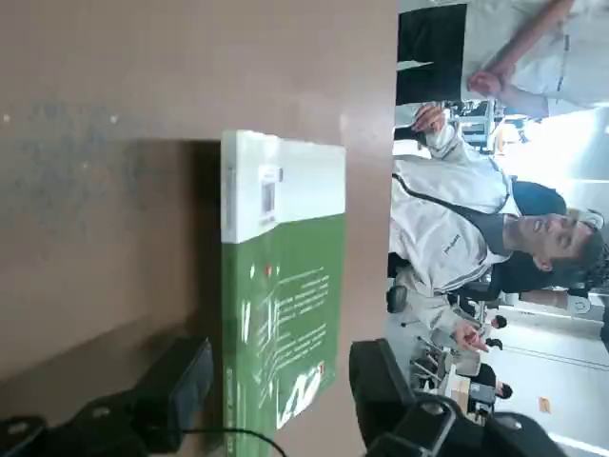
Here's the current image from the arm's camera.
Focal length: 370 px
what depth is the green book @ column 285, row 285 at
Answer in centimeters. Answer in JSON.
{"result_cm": 28.6}
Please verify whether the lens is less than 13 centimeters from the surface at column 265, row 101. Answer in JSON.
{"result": false}
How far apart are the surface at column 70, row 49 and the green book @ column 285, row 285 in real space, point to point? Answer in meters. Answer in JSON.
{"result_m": 0.195}
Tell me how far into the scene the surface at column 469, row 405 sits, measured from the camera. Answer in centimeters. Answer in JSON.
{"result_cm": 244.9}
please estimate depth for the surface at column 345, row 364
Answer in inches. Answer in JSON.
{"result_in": 19.1}
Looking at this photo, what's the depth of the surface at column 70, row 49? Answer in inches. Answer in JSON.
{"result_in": 6.1}
